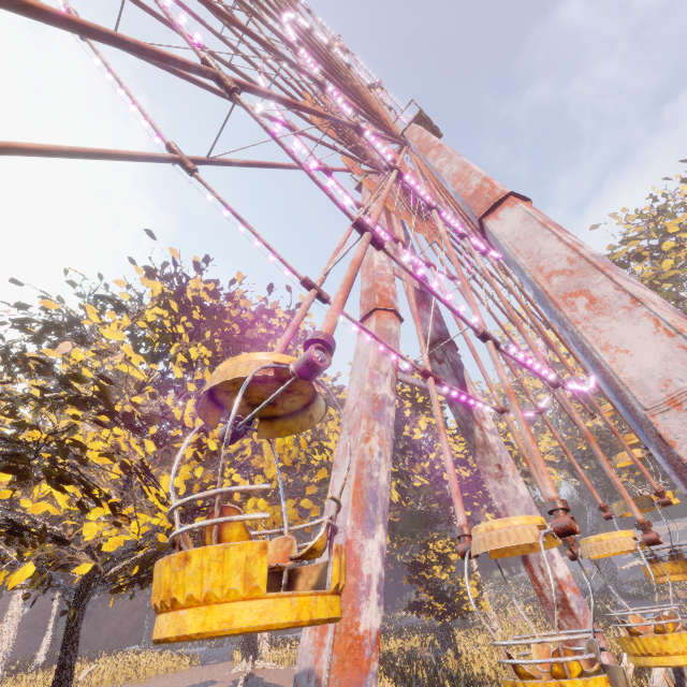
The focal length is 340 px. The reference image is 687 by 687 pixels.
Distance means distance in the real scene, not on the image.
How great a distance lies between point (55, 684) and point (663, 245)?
4047cm

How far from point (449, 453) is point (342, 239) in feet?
24.1

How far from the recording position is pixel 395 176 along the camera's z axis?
12.8m

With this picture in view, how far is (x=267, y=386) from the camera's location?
4.47 meters

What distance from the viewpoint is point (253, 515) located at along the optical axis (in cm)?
288

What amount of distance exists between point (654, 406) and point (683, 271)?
31.1 metres

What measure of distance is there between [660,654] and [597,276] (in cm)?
863

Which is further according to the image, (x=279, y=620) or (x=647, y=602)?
(x=647, y=602)

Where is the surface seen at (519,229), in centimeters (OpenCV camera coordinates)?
(470, -306, 920)

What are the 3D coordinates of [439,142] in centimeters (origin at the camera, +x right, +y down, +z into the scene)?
(445, -932, 1590)

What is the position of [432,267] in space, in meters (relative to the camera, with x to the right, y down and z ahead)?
(4.33, -3.70, 16.81)

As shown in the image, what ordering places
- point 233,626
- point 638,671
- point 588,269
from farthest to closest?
1. point 638,671
2. point 588,269
3. point 233,626

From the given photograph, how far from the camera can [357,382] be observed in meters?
11.6

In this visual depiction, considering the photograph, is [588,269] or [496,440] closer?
[588,269]

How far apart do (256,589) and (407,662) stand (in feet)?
109

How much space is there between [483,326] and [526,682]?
7.07 meters

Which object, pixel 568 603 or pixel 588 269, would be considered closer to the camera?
pixel 588 269

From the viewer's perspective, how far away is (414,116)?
751 inches

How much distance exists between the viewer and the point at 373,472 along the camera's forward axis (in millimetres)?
9094

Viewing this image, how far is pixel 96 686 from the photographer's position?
30531 mm

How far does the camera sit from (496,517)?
36.7 metres

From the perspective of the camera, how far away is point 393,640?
36.0 m

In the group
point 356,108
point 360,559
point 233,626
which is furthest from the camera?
point 356,108
